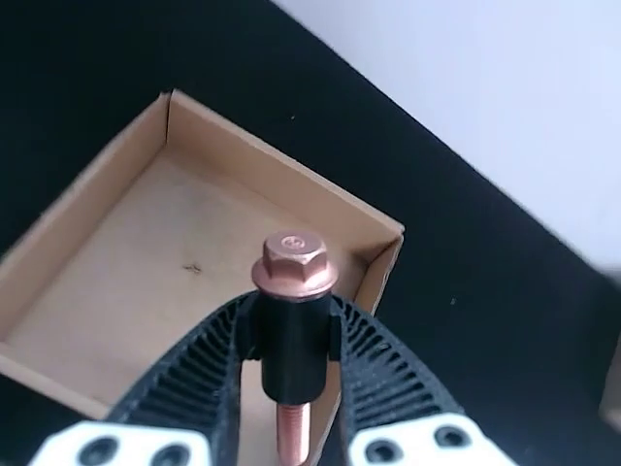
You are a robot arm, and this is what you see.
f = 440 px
From the camera, how far is pixel (582, 449)?
(a) 11.2 inches (b) 3.7 inches (c) 6.4 inches
a
Straight-line distance, pixel (7, 230) to pixel (403, 27)?
(a) 11.2 inches (b) 21.6 inches (c) 81.2 inches (d) 41.9 inches
a
Can you tell how far pixel (586, 397) is from the camera?
(a) 8.0 inches (b) 11.9 inches
b
What's the depth to pixel (133, 402)?
(a) 2.2 inches (b) 3.3 inches (c) 4.8 inches (d) 7.1 inches
b
When you look at this photo, can you tell me which of the two, pixel (7, 230) or pixel (123, 21), is positioned farther away from the camera that took it?
(a) pixel (123, 21) (b) pixel (7, 230)
a
Pixel (403, 27) — depth?
(a) 40.8 inches (b) 22.6 inches (c) 73.4 inches (d) 12.6 inches
d
